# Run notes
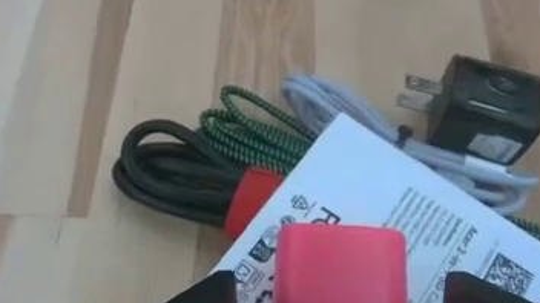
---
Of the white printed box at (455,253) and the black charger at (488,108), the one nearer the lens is the white printed box.
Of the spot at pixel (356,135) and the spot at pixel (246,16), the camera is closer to the spot at pixel (356,135).
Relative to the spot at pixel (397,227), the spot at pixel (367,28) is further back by 4.0 inches.
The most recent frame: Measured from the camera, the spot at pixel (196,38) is 9.8 inches away.
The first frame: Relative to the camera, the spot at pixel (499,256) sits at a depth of 5.9 inches.
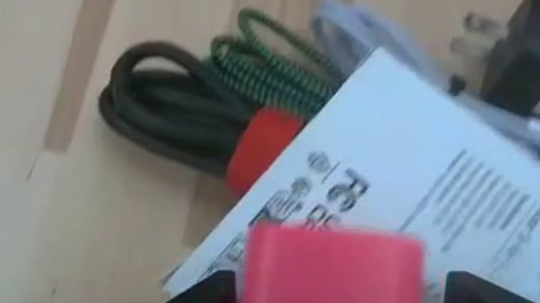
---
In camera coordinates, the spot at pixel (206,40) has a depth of 7.5 inches.
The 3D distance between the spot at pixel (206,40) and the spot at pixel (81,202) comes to 2.9 inches.
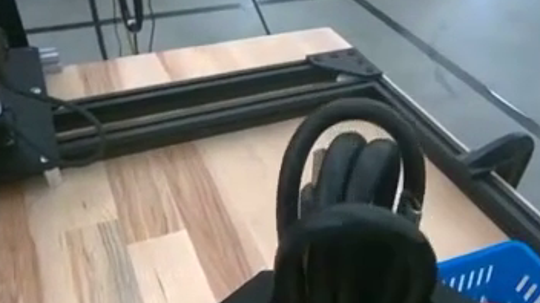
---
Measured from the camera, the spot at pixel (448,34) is 107.8 inches away.
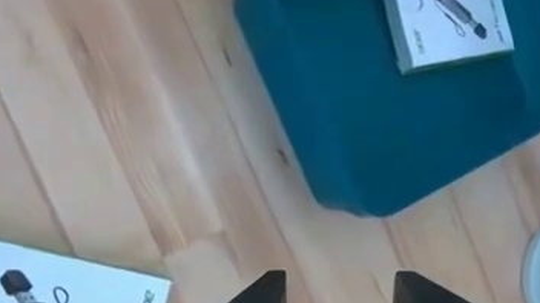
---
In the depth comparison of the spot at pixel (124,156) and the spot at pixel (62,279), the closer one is the spot at pixel (62,279).
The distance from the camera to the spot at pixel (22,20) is 12.1 inches.
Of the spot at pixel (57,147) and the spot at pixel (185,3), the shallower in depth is the spot at pixel (57,147).
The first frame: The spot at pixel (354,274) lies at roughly 4.5 inches from the camera.
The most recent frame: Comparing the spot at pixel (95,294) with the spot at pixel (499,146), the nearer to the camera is the spot at pixel (95,294).
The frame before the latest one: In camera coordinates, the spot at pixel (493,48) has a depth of 103.9 inches.
